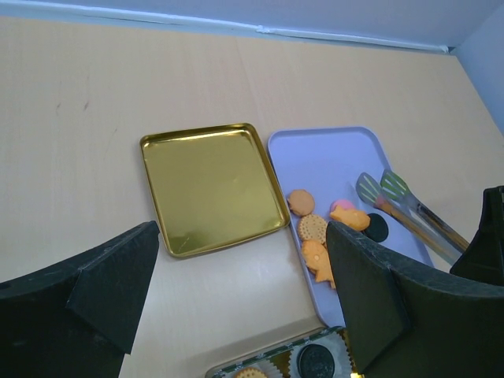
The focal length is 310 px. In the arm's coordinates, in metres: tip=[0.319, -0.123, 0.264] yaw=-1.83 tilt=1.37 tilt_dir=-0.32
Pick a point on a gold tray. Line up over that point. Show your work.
Gold tray: pixel (217, 196)
Where the gripper would land: (188, 300)
Offset right in the image ≈ 0.027 m
Offset up in the image ≈ 0.137 m
Image right, in the arm's axes = (cos(yaw), sin(yaw)) = (cos(-1.83), sin(-1.83)) = (-0.256, -0.967)
Image up, in the arm's axes = (-sin(yaw), cos(yaw)) = (0.967, -0.256)
Move = offset right × image right + offset up × image up = 0.027 × (-0.256, -0.967) + 0.137 × (0.967, -0.256) = (0.126, -0.061) m
Target = tip + move = (0.319, -0.123) + (0.126, -0.061) = (0.445, -0.184) m
Length of the move = √(0.126² + (-0.061)²) = 0.140 m
Already lined up (within 0.02 m)? 0.140 ≥ 0.02, so no
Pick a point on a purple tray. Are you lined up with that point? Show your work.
Purple tray: pixel (317, 161)
Where the gripper would land: (188, 300)
Offset right in the image ≈ 0.186 m
Offset up in the image ≈ 0.224 m
Image right, in the arm's axes = (cos(yaw), sin(yaw)) = (cos(-1.83), sin(-1.83)) = (-0.256, -0.967)
Image up, in the arm's axes = (-sin(yaw), cos(yaw)) = (0.967, -0.256)
Move = offset right × image right + offset up × image up = 0.186 × (-0.256, -0.967) + 0.224 × (0.967, -0.256) = (0.169, -0.237) m
Target = tip + move = (0.319, -0.123) + (0.169, -0.237) = (0.488, -0.360) m
Length of the move = √(0.169² + (-0.237)²) = 0.291 m
Lined up (within 0.02 m)? 0.291 ≥ 0.02, so no
